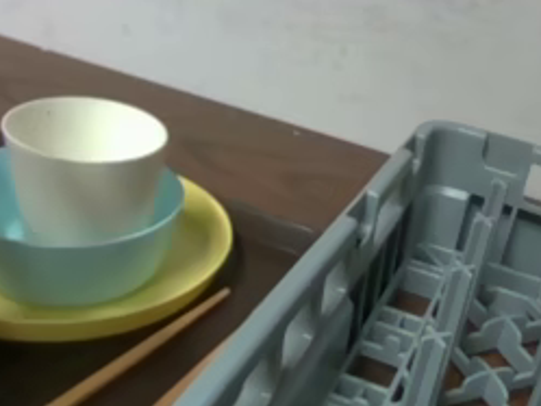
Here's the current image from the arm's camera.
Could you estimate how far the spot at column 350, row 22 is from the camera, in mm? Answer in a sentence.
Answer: From the viewpoint of this photo, the spot at column 350, row 22 is 605 mm away.
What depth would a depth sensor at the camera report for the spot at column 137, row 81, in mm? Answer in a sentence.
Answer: Looking through the camera, the spot at column 137, row 81 is about 715 mm away.
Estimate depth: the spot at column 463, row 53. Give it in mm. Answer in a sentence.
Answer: The spot at column 463, row 53 appears at a camera distance of 569 mm.
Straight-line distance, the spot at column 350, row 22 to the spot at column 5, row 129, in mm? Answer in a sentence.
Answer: The spot at column 5, row 129 lies at a distance from the spot at column 350, row 22 of about 332 mm.
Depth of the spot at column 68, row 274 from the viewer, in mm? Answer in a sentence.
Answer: The camera is separated from the spot at column 68, row 274 by 366 mm.
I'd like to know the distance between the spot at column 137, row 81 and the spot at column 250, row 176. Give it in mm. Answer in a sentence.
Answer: The segment joining the spot at column 137, row 81 and the spot at column 250, row 176 has a length of 212 mm.
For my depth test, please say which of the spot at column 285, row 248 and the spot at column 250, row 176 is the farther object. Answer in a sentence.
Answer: Comparing the spot at column 285, row 248 with the spot at column 250, row 176, the object at greater depth is the spot at column 250, row 176.
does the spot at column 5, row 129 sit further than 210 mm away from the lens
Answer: Yes.
